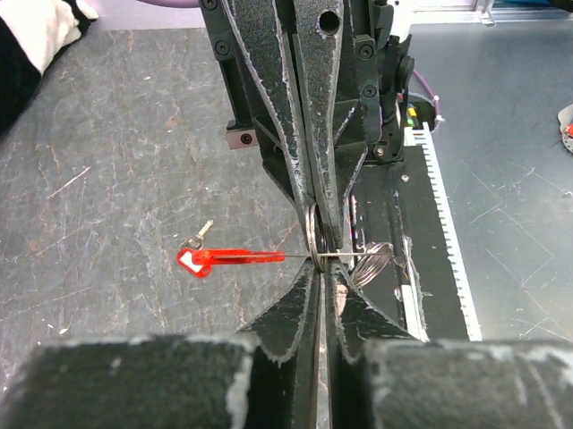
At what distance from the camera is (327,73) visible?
13.6 centimetres

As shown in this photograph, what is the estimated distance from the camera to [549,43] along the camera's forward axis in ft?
2.182

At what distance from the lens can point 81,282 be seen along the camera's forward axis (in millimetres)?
484

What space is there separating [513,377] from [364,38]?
0.166 m

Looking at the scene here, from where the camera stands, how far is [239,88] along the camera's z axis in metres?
0.188

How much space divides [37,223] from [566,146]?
0.744 metres

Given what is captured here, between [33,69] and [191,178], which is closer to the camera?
[191,178]

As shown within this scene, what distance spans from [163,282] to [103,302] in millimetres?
69

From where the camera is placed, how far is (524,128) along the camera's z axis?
55.7 cm

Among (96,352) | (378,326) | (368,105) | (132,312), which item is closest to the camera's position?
(96,352)

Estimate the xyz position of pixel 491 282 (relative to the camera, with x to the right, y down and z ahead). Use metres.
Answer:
(0.240, 0.081, 0.432)

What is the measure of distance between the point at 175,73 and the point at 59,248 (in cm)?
35.0

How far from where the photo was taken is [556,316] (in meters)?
0.402

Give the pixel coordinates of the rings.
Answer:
(372, 259)

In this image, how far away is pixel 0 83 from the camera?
0.596 meters

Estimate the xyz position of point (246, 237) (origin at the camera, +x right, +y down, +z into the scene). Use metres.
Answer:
(-0.049, 0.029, 0.498)

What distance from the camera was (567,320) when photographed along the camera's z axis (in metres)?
0.398

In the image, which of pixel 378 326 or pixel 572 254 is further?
pixel 572 254

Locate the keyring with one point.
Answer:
(312, 239)

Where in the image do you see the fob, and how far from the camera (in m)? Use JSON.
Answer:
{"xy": [187, 258], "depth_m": 0.486}
